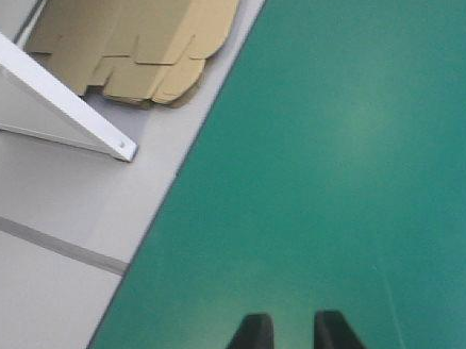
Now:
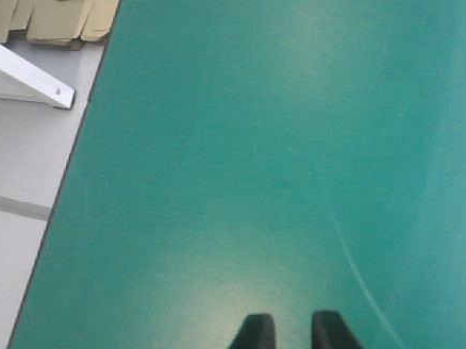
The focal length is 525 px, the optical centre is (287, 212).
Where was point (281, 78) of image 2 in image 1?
[354, 173]
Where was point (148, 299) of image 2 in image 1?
out of view
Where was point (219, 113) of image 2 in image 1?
[292, 197]
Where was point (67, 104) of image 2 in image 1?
[128, 157]
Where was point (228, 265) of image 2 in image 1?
[283, 343]
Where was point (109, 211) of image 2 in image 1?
[176, 274]
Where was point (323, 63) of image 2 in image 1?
[395, 164]
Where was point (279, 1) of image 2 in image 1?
[359, 104]
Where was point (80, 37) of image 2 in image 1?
[151, 98]
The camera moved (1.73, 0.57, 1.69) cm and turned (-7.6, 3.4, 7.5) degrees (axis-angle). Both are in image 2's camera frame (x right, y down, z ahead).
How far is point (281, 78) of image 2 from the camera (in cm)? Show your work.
Same point in image 1: (354, 173)
Lens distortion: small
Corrected for the turn = (354, 173) rotated by (7.6, -3.4, -7.5) degrees = (313, 96)
Shift in x = 313 − 281 = 32 px
Pixels from centre = 313 − 287 = 26 px
Depth = (focal length × move right − pixels from centre × move ahead) / shift = (525 × 1.73 − 26 × 1.69) / 32 = (908.25 − 43.94) / 32 = 864.31 / 32 = 27.0 cm
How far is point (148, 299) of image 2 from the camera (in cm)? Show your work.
Same point in image 1: out of view, so can't triangulate
Depth by eye ≈ 27.0 cm
